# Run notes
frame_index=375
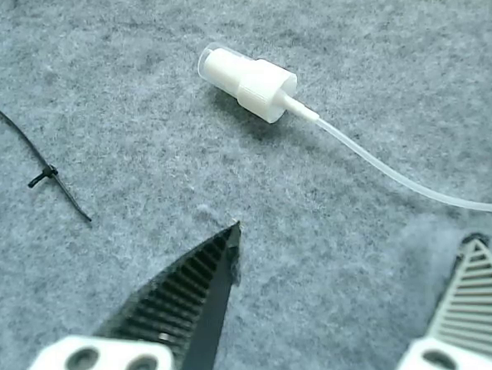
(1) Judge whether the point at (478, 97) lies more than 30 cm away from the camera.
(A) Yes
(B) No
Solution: B
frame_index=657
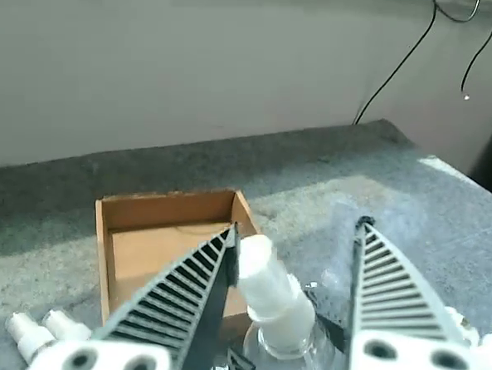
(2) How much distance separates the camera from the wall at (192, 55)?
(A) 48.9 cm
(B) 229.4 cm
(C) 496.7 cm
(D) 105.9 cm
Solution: A
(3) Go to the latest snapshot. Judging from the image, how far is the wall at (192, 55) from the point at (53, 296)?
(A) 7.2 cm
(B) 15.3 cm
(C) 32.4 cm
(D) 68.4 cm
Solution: C
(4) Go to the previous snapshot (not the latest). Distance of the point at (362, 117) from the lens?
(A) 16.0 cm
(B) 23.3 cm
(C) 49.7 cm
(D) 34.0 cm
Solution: A
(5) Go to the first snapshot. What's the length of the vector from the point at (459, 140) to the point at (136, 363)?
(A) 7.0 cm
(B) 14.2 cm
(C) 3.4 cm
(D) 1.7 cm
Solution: B
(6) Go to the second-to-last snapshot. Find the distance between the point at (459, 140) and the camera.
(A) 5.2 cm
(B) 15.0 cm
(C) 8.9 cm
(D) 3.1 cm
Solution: B
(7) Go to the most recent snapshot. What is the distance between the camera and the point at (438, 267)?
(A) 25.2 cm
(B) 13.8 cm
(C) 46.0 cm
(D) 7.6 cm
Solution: C
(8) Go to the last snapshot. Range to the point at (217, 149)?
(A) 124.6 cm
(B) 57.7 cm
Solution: B
